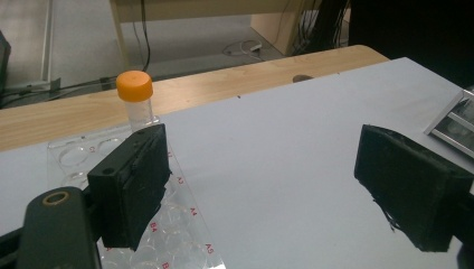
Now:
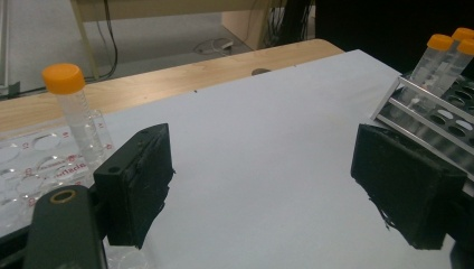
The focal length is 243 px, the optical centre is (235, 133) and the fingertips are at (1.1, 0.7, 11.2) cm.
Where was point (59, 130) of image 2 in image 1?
[122, 135]
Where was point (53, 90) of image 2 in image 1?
[125, 98]
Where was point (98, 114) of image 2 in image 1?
[157, 119]
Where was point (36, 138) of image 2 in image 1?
[100, 142]
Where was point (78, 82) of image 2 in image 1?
[148, 90]
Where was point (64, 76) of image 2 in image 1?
[136, 84]
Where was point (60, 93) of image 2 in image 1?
[131, 100]
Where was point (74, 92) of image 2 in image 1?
[144, 100]
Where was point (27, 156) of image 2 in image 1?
[92, 159]
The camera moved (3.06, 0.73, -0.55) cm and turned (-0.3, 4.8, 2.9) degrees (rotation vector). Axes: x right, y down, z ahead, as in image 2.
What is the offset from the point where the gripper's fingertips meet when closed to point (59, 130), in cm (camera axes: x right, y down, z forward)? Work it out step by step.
In image 1: (122, 135)
Lens distortion: small
With the camera's turn undone = (122, 135) rotated by (0.3, -4.8, -2.9) degrees = (96, 140)
Shift in x = 96 - 59 = 37 px
Pixels from centre = 96 - 235 = -139 px
Depth = (focal length * move right - pixels from centre * move ahead) / shift = (243 * 3.06 - (-139) * (-0.55)) / 37 = (743.58 - 76.45) / 37 = 667.13 / 37 = 18.0 cm
Right of the camera = (x - centre x) * depth / focal length = (59 - 235) * 18.0 / 243 = -13.0 cm
Down from the camera = (y - centre y) * depth / focal length = (130 - 133) * 18.0 / 243 = -0.2 cm
Offset = (right, down, depth) - fingertips = (-13.0, -0.2, 18.0) - (1.1, 0.7, 11.2) = (-14.1, -0.9, 6.8) cm
Would the fingertips close on that exact spot? no
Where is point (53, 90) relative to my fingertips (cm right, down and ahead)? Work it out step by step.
In image 1: (125, 98)
Lens distortion: small
With the camera's turn undone = (125, 98) rotated by (0.3, -4.8, -2.9) degrees = (98, 102)
Shift in x = 98 - 53 = 45 px
Pixels from centre = 98 - 235 = -137 px
Depth = (focal length * move right - pixels from centre * move ahead) / shift = (243 * 3.06 - (-137) * (-0.55)) / 45 = (743.58 - 75.35) / 45 = 668.23 / 45 = 14.8 cm
Right of the camera ~ -11.2 cm
Down from the camera ~ -2.7 cm
Offset = (right, down, depth) - fingertips = (-11.2, -2.7, 14.8) - (1.1, 0.7, 11.2) = (-12.3, -3.4, 3.6) cm
Would the fingertips close on that exact spot? no
